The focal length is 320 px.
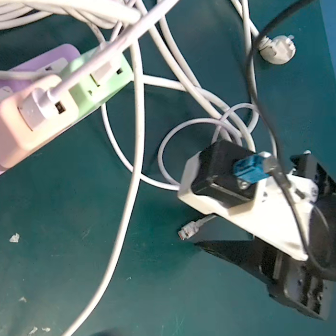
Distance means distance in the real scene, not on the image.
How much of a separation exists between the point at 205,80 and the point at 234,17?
0.388 ft

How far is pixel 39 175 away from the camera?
21.5 cm

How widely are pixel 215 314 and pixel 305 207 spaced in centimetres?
14.7

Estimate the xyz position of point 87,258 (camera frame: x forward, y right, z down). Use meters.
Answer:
(0.236, -0.062, 0.064)

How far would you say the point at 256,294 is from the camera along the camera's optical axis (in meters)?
0.386

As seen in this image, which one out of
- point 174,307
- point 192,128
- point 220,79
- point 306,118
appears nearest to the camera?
point 174,307

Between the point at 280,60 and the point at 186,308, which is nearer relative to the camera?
the point at 186,308

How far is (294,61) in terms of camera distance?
55.3cm

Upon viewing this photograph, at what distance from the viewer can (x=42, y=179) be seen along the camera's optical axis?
21.6cm

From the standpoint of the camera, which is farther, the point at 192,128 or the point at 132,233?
the point at 192,128

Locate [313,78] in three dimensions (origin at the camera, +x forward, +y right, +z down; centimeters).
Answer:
(59.4, 22.1, -13.4)

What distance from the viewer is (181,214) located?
1.042ft

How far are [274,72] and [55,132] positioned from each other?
0.413 m

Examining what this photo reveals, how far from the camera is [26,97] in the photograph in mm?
132

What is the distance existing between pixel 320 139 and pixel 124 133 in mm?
398

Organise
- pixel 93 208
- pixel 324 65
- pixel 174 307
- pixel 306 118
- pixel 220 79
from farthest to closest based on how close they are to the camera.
pixel 324 65
pixel 306 118
pixel 220 79
pixel 174 307
pixel 93 208

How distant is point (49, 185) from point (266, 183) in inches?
5.64

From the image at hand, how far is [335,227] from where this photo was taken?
0.815 ft

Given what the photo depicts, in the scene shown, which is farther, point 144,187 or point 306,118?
point 306,118

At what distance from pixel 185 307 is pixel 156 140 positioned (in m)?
0.145

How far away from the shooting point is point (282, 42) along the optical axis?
1.535 feet

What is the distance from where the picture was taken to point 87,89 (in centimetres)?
16.6

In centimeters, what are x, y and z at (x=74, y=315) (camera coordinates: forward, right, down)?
(22.1, -6.8, 9.9)
